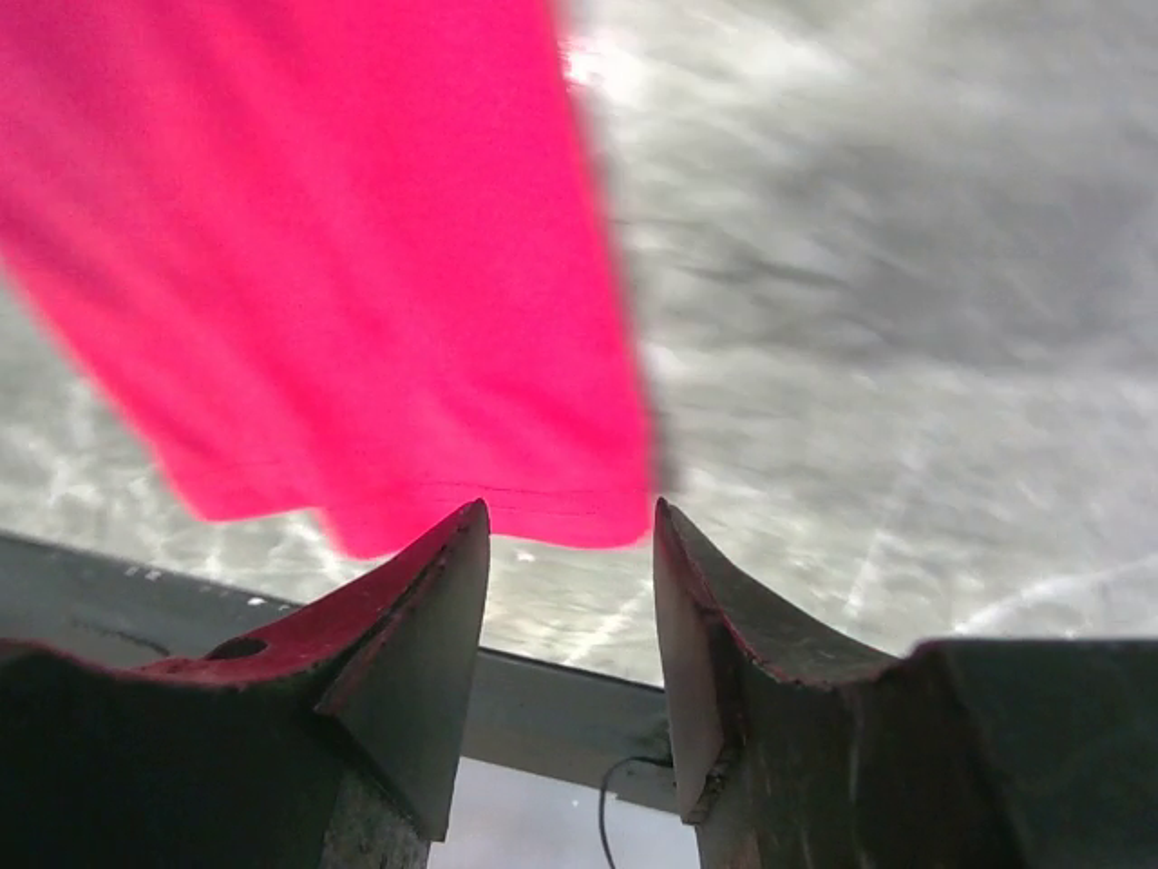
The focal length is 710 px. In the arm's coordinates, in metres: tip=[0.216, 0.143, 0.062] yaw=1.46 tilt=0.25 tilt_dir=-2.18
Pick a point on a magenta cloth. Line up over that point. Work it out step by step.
Magenta cloth: pixel (303, 225)
Where the gripper would land: (619, 364)
Offset right in the picture ≈ -0.080 m
Offset up in the picture ≈ 0.032 m
Picture right, in the arm's axes = (cos(yaw), sin(yaw)) = (cos(1.46), sin(1.46)) = (0.111, 0.994)
Picture up, in the arm's axes = (-sin(yaw), cos(yaw)) = (-0.994, 0.111)
Move = offset right * picture right + offset up * picture up = -0.080 * (0.111, 0.994) + 0.032 * (-0.994, 0.111) = (-0.041, -0.076) m
Target = tip + move = (0.216, 0.143) + (-0.041, -0.076) = (0.175, 0.067) m
Length of the move = sqrt((-0.041)^2 + (-0.076)^2) = 0.086 m
Lined up to begin with (within 0.02 m)? 0.086 >= 0.02, so no
